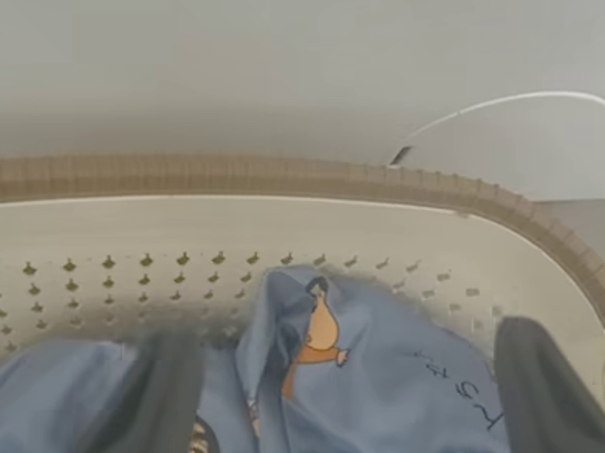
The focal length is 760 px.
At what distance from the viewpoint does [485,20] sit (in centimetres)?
24.8

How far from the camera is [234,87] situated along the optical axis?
0.258 meters

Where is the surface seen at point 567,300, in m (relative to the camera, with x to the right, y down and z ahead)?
(0.093, 0.027, 0.264)

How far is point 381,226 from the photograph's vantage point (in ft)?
0.886

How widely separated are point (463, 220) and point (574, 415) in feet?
0.616

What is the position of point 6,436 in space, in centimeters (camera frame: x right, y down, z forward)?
(-9.4, 6.7, 24.6)

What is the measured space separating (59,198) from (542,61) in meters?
0.173

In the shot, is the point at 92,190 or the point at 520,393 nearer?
the point at 520,393

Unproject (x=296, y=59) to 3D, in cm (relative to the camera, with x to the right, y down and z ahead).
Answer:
(-0.2, -5.4, 25.1)

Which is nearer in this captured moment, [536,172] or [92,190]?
[92,190]

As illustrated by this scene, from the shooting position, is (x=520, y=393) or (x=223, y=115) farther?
(x=223, y=115)

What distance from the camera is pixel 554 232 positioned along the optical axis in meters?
0.259

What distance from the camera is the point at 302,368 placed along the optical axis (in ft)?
0.898

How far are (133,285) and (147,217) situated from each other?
0.127 feet

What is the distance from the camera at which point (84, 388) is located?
263 millimetres

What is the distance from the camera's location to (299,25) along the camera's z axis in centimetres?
23.5

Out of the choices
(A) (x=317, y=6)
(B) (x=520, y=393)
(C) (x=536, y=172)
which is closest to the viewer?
(B) (x=520, y=393)

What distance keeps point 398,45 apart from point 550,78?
0.072 meters

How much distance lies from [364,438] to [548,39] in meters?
0.152

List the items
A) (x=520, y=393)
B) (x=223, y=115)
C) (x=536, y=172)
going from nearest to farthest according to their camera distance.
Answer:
1. (x=520, y=393)
2. (x=223, y=115)
3. (x=536, y=172)

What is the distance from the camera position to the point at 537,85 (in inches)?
11.51

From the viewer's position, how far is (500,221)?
0.264m

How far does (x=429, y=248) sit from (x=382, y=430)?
6.9 cm
